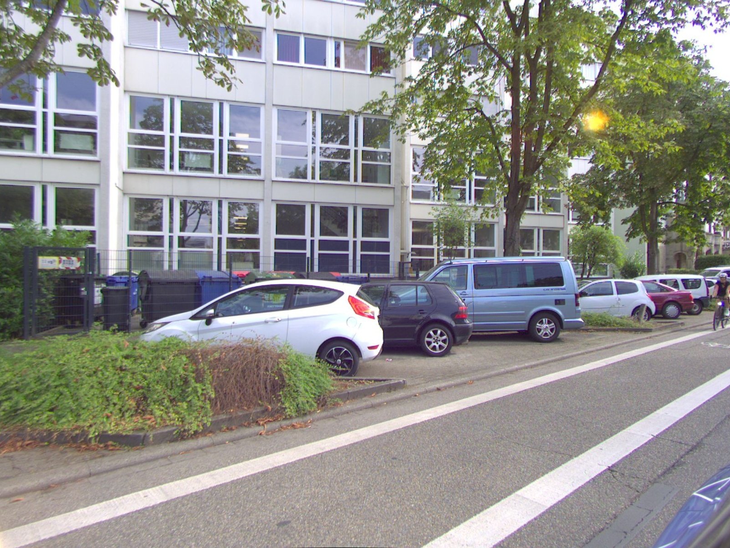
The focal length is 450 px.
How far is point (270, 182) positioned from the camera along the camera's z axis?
17.8 meters

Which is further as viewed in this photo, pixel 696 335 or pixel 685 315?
pixel 685 315

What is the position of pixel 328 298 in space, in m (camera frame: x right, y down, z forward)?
(-0.55, 0.36, 6.85)

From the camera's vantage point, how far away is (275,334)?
659cm

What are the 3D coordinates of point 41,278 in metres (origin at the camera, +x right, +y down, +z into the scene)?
(-7.56, 0.11, 10.25)

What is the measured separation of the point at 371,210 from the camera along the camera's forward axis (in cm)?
2269

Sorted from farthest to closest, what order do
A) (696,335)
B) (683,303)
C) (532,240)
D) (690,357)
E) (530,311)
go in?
1. (532,240)
2. (683,303)
3. (696,335)
4. (530,311)
5. (690,357)

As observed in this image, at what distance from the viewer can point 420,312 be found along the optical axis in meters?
8.75

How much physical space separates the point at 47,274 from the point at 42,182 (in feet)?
16.8

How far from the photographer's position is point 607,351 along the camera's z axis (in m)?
9.41

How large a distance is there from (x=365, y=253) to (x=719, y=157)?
59.3ft

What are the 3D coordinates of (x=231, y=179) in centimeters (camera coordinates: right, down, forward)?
(-523, -355, 1743)

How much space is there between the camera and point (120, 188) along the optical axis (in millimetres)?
16070

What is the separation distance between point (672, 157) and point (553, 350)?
19659 mm

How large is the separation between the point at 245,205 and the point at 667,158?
19027 millimetres

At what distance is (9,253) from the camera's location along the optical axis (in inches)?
381

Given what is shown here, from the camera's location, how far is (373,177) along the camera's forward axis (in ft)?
65.9

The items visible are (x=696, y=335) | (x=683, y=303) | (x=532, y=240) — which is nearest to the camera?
(x=696, y=335)

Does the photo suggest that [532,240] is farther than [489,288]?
Yes

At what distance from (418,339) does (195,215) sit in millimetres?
16542

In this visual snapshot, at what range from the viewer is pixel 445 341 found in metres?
8.68

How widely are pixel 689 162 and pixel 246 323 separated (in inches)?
839

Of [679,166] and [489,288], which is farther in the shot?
[679,166]
